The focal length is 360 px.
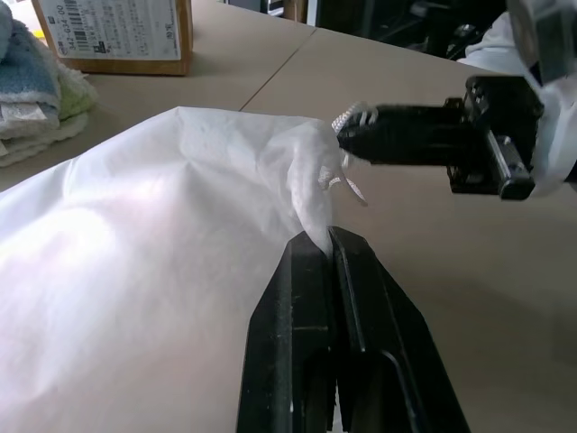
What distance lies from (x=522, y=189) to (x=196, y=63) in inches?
14.83

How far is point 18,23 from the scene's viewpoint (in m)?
0.278

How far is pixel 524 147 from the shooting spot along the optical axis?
0.505 feet

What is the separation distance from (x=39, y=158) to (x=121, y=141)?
0.626 ft

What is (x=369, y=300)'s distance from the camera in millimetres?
64

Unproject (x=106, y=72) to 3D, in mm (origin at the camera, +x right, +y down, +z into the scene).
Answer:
(-195, -153, 374)

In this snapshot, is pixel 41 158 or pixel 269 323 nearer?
pixel 269 323

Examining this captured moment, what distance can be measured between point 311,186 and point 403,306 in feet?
0.131

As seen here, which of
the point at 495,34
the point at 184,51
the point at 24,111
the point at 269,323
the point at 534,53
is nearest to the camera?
the point at 269,323

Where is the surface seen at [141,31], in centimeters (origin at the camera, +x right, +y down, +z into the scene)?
(-14.3, -17.9, 34.0)

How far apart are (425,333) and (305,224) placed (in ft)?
0.122

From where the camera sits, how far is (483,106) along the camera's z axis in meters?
0.152

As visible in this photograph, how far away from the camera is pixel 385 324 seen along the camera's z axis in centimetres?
6.0

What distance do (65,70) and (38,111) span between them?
66 millimetres

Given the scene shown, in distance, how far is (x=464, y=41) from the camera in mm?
963

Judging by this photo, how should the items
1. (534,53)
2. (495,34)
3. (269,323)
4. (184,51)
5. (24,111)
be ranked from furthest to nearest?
(495,34) > (184,51) > (24,111) > (534,53) > (269,323)

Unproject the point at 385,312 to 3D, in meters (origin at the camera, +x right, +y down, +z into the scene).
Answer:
(0.017, 0.017, 0.062)

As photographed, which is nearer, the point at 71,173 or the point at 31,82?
the point at 71,173

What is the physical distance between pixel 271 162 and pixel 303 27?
0.464 metres

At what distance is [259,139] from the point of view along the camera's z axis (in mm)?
130

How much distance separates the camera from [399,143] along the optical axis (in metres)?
0.175

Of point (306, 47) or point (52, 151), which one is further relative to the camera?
point (306, 47)

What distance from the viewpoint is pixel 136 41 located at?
1.141 ft
